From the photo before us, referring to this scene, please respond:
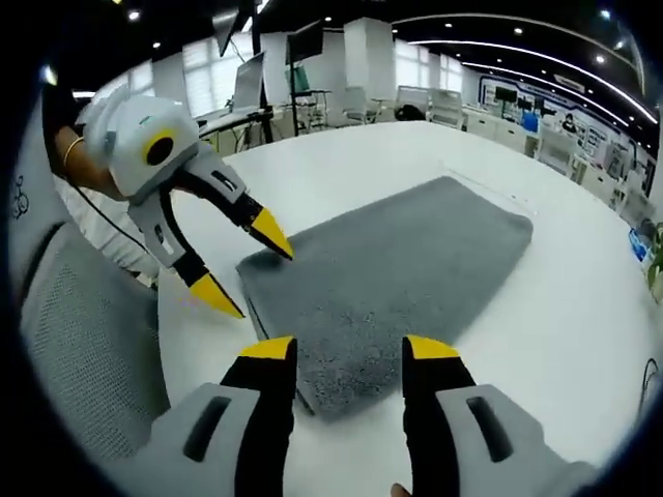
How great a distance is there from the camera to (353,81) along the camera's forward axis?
3558 mm

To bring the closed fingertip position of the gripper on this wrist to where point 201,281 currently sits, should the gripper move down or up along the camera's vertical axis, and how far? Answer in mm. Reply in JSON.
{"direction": "up", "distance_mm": 24}

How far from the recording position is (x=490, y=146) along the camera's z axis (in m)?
0.671

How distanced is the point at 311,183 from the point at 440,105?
9.200ft

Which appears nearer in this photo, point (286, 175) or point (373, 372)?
point (373, 372)

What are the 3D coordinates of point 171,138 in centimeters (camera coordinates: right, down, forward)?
(-11.4, -6.8, 10.0)

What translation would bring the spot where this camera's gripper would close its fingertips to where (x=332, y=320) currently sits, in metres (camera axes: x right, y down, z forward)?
(-0.020, 0.010, 0.044)

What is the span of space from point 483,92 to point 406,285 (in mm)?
7597

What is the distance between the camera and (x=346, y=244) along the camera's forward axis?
9.58 inches

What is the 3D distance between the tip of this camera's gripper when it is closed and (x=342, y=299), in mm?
61

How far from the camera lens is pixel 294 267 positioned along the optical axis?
21.9cm

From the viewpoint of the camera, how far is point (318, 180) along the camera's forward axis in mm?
395

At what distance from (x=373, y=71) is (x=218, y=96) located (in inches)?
121.90

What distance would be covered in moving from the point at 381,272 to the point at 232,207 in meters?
0.150

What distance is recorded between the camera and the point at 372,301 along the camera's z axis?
0.185 m

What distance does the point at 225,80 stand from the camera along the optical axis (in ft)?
9.690

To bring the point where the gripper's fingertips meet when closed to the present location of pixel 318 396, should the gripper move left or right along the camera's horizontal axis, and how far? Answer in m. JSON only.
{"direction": "left", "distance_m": 0.028}

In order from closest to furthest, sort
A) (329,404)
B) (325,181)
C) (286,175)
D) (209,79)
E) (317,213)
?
(329,404), (317,213), (325,181), (286,175), (209,79)

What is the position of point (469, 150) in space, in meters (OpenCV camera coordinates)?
(0.410, -0.293, 0.582)

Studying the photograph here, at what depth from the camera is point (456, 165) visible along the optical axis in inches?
18.17

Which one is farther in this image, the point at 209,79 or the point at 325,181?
the point at 209,79

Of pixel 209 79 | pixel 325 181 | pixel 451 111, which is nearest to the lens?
pixel 325 181

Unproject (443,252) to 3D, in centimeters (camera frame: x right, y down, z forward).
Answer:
(11.3, 1.2, 22.8)

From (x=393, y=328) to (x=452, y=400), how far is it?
0.387 ft

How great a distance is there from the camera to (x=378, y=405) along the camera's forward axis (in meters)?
0.120

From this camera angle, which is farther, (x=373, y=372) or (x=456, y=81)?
(x=456, y=81)

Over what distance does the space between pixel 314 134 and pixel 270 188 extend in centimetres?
46.6
